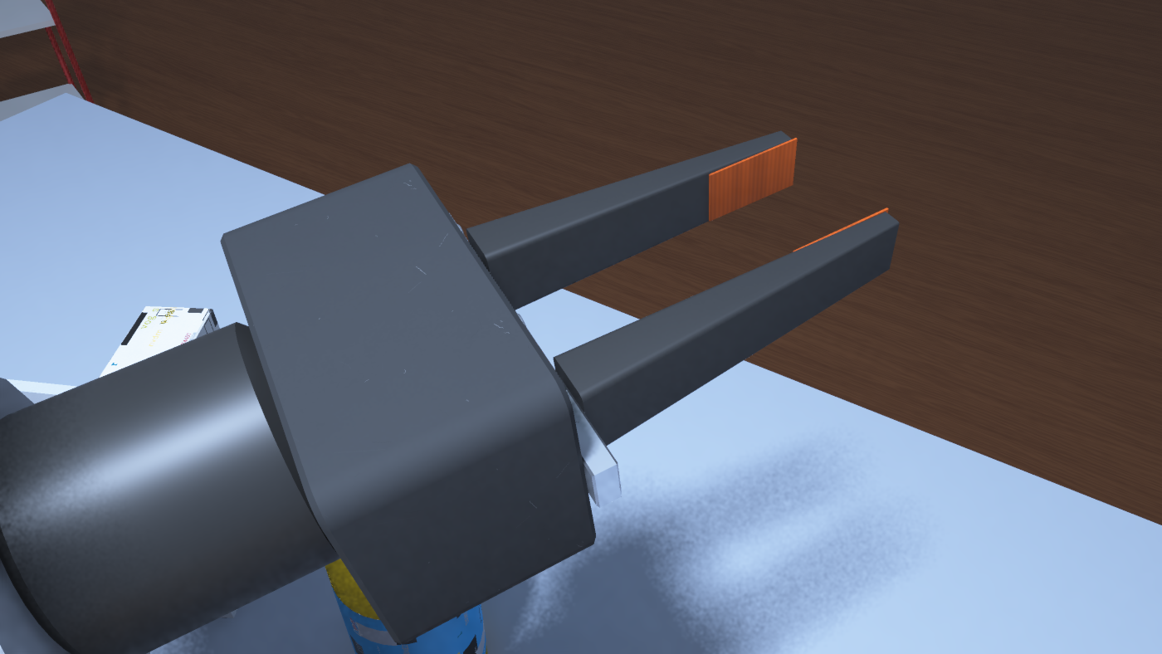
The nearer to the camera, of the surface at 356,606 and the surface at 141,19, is the surface at 356,606.
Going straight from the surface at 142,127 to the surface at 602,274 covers 37.8 inches.
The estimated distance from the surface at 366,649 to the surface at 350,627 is 0.6 inches.
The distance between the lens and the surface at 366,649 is 16.1 inches.
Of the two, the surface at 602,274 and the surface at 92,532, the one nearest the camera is the surface at 92,532.
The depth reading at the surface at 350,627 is 15.9 inches.
